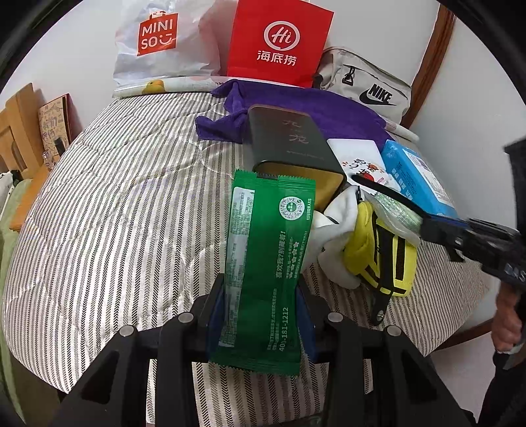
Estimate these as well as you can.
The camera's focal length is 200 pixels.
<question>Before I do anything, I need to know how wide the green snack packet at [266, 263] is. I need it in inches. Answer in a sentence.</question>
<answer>The breadth of the green snack packet at [266, 263] is about 1.6 inches.</answer>
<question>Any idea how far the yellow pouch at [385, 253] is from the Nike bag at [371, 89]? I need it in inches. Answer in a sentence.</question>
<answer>In the real scene, the yellow pouch at [385, 253] and the Nike bag at [371, 89] are separated by 20.2 inches, point to point.</answer>
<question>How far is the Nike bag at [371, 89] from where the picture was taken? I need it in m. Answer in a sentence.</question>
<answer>The Nike bag at [371, 89] is at a depth of 0.397 meters.</answer>
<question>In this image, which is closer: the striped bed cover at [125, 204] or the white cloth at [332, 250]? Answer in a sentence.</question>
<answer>Of the striped bed cover at [125, 204] and the white cloth at [332, 250], nearest the camera position is the white cloth.</answer>
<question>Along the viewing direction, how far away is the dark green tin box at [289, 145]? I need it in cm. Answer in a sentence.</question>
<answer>The camera sees the dark green tin box at [289, 145] at a depth of 15.5 centimeters.</answer>
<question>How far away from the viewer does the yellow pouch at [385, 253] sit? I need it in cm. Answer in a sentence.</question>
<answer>The distance from the camera to the yellow pouch at [385, 253] is 16.2 centimeters.</answer>
